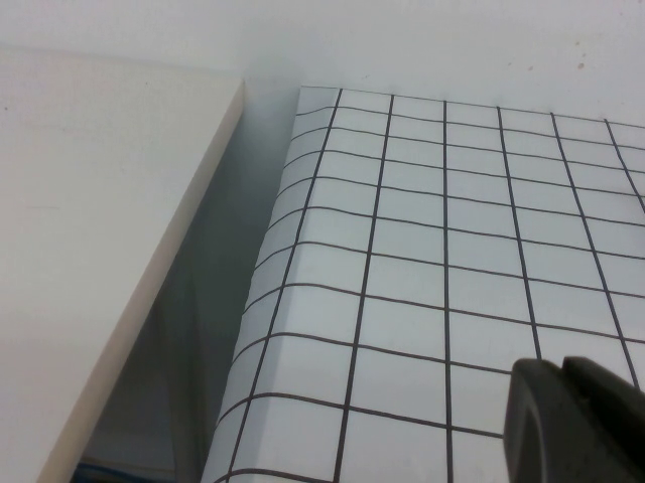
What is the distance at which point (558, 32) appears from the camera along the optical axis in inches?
21.31

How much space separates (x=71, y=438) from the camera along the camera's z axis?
0.982 feet

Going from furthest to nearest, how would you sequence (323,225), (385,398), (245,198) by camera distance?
(245,198) > (323,225) > (385,398)

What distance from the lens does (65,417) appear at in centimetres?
29.8

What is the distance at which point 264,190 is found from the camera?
2.298 ft

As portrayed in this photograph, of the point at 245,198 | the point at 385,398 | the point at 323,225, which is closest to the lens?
the point at 385,398

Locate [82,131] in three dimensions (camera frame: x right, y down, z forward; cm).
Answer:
(-19.5, -9.8, 50.5)

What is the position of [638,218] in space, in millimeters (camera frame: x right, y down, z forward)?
(245, -24, 471)

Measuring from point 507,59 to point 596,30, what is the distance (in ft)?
0.249

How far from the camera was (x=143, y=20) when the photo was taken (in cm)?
59.3

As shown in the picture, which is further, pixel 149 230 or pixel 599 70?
pixel 599 70

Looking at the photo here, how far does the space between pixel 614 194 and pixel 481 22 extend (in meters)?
0.191

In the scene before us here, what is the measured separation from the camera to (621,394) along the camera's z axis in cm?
9.4

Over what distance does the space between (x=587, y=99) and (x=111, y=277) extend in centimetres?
45.7

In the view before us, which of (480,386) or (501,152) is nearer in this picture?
(480,386)

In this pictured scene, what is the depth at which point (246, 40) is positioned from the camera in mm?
590

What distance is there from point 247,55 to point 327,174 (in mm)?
184

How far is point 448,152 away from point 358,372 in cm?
25.8

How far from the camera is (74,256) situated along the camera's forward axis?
38.8 centimetres

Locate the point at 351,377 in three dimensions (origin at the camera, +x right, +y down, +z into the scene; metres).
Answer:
(0.018, 0.072, 0.341)

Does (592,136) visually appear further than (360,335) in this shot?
Yes

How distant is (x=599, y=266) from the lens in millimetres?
427

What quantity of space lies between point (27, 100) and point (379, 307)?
37.3 centimetres
